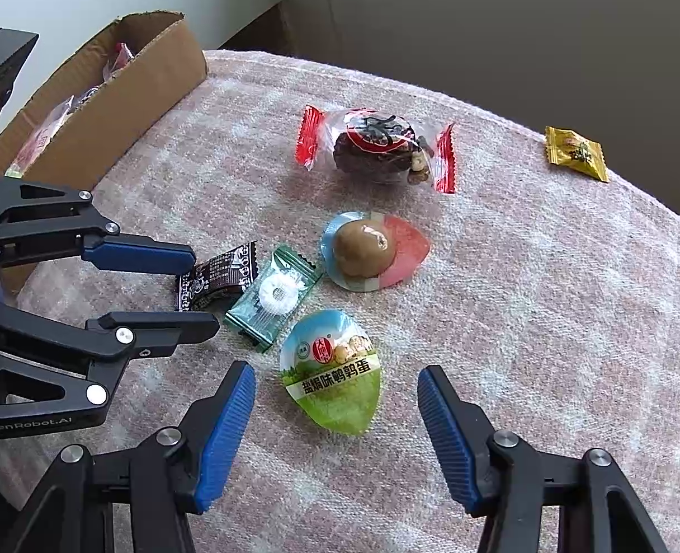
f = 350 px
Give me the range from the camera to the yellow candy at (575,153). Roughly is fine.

161 millimeters.

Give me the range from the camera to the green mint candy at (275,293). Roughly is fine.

158 millimeters.

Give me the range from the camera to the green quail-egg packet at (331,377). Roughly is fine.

128 millimeters.

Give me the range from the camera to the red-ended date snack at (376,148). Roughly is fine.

154 millimeters.

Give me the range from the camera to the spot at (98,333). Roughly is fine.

102 millimeters.

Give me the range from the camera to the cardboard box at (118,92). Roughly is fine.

179 millimeters.

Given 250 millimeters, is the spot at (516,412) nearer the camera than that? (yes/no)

Yes.

